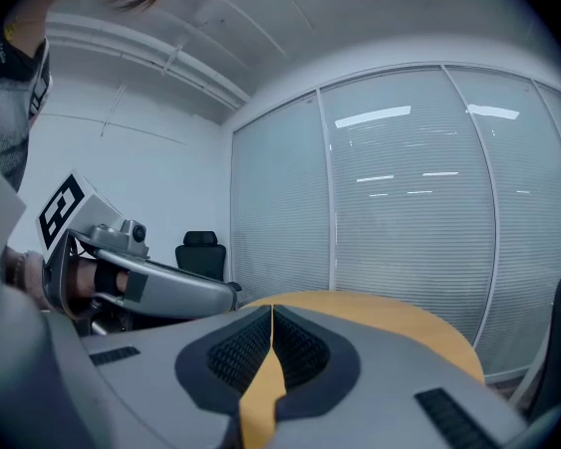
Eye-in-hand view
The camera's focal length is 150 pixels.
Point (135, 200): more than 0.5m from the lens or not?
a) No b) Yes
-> b) Yes
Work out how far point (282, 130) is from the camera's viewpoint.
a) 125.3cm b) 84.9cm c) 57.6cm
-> a) 125.3cm
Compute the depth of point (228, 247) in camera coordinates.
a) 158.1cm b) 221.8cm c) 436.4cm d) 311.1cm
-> a) 158.1cm
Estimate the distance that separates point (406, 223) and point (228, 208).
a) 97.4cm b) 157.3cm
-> b) 157.3cm
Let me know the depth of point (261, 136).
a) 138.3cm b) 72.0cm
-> a) 138.3cm
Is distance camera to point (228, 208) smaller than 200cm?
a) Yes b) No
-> a) Yes
